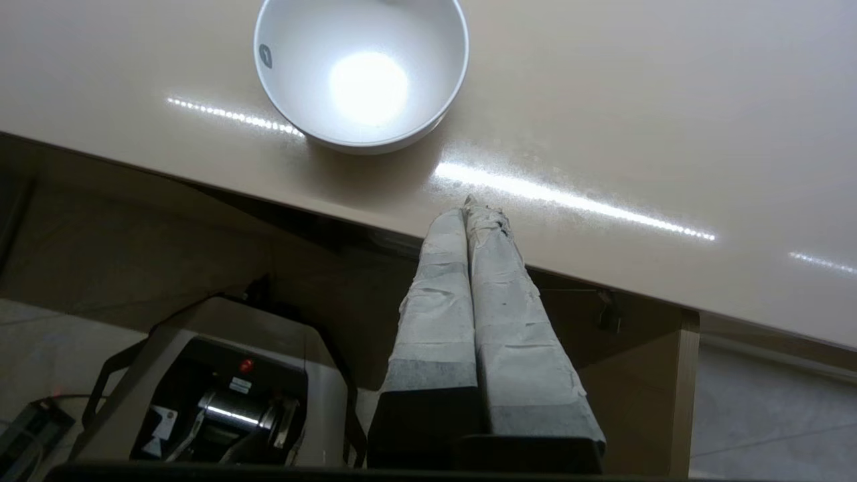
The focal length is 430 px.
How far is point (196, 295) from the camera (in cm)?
123.1
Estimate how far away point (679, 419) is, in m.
0.33
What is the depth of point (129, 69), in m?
0.29
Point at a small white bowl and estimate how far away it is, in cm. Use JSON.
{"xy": [361, 59], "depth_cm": 28.3}
